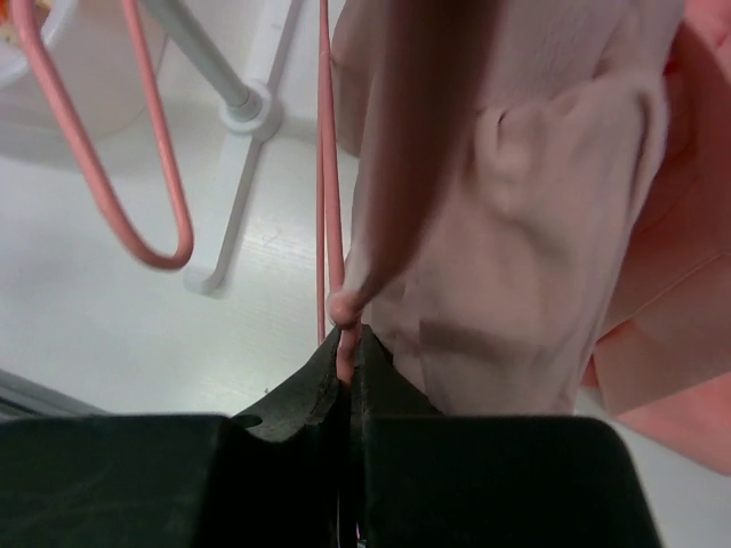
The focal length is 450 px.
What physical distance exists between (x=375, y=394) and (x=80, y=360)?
18.92 inches

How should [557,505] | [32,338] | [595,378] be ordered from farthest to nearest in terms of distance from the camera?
[32,338] → [595,378] → [557,505]

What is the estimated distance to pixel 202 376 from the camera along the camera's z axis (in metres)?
0.439

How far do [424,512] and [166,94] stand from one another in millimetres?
546

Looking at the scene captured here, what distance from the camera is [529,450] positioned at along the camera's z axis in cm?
3.2

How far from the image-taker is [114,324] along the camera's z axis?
0.460m

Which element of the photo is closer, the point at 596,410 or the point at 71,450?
the point at 71,450

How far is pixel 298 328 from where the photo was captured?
1.410ft

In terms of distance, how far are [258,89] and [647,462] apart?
0.482 m

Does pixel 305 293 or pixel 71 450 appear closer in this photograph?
pixel 71 450

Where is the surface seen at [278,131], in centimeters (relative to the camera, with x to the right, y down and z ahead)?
(-9.1, -14.8, 45.7)

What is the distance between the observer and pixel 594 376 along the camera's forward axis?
0.371m

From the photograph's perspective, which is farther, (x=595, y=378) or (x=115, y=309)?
(x=115, y=309)

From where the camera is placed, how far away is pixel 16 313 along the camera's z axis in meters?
0.479

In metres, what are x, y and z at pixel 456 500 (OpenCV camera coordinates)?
(0.006, 0.015, 0.030)

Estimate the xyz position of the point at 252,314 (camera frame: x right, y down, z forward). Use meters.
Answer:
(-0.111, 0.036, 0.439)

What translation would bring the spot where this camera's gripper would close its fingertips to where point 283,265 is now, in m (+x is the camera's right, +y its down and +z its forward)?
(-0.076, -0.031, 0.291)

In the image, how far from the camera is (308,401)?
0.085 meters

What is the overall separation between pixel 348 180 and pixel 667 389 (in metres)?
0.302

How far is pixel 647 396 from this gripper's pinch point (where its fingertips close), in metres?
0.222

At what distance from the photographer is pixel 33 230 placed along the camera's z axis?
0.489 metres

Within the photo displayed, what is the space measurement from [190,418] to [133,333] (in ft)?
1.574

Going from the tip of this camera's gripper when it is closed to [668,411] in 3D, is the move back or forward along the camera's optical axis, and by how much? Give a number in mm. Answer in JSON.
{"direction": "forward", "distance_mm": 200}

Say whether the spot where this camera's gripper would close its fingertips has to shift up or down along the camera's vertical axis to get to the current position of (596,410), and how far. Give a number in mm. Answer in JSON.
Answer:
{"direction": "down", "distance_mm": 94}

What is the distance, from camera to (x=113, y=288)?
1.528 ft

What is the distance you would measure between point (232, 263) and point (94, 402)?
20.0 centimetres

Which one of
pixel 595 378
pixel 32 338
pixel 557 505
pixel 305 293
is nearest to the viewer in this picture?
pixel 557 505
